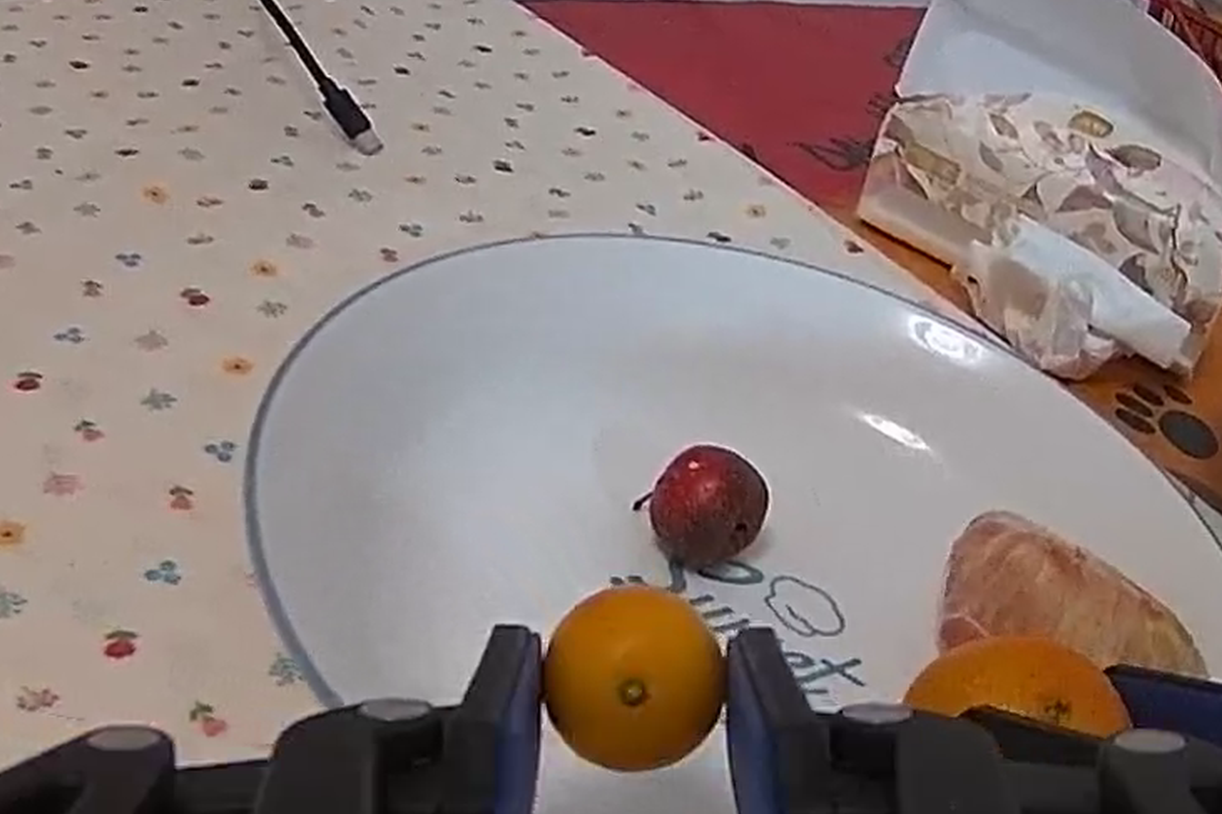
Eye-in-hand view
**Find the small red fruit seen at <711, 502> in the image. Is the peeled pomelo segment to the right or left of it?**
right

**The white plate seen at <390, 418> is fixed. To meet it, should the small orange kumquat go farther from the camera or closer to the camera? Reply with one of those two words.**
farther

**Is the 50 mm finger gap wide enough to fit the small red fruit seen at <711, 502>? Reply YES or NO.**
YES

